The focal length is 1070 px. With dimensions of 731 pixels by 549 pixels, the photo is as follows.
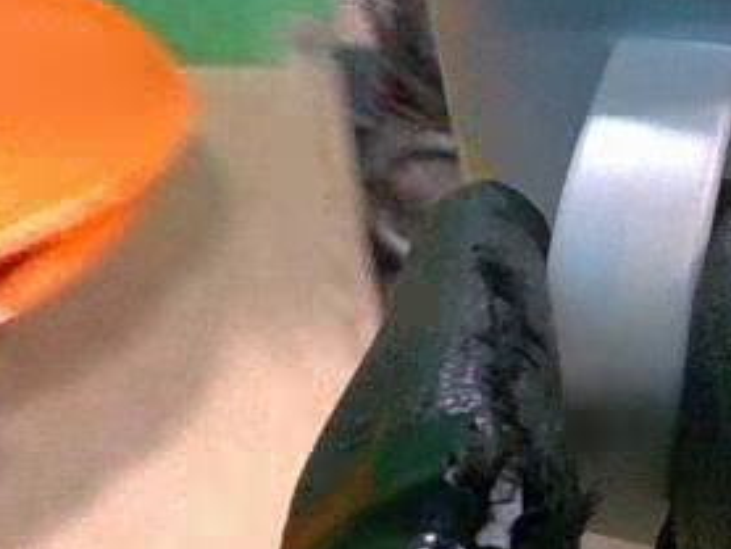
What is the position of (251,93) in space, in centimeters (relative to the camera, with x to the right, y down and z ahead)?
(-4.8, -7.8, 45.9)

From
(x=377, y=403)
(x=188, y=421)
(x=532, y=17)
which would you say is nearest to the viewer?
(x=377, y=403)

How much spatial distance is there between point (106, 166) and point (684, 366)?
0.772 ft

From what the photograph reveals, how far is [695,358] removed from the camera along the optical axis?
7.2 cm

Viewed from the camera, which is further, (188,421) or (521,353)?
(188,421)

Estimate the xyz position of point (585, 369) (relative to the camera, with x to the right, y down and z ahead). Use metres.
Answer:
(0.016, 0.007, 0.077)

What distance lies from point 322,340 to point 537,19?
0.809 feet

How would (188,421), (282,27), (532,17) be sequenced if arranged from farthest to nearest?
(282,27) → (188,421) → (532,17)

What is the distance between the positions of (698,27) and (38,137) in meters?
0.252

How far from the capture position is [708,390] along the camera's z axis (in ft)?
0.224

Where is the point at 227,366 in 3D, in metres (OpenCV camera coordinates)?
(-0.039, 0.026, 0.324)

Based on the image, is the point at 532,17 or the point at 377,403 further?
the point at 532,17

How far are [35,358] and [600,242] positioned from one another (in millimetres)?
269

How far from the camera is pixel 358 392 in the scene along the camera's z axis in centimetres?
7.0

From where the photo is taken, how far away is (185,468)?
11.46 inches

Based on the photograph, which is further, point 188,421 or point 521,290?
point 188,421

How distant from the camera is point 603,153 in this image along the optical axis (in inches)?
3.12

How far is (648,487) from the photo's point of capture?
0.080 metres

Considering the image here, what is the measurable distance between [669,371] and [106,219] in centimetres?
23.2

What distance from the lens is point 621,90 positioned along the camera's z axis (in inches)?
3.28

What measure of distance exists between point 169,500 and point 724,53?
0.225 meters

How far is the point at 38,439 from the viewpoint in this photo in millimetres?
297

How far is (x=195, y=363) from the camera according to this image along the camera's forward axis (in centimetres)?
32.4
